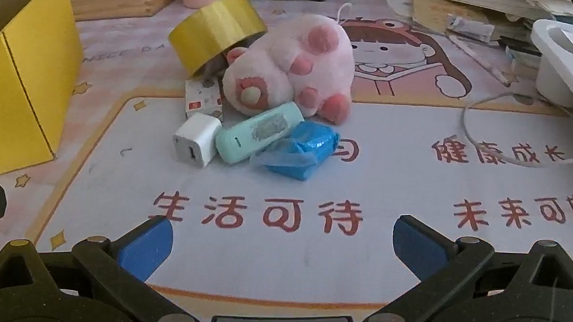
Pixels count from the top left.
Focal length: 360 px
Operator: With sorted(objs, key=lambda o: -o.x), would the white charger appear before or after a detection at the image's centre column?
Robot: after
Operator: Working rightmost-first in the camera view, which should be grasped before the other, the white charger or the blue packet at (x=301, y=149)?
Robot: the blue packet
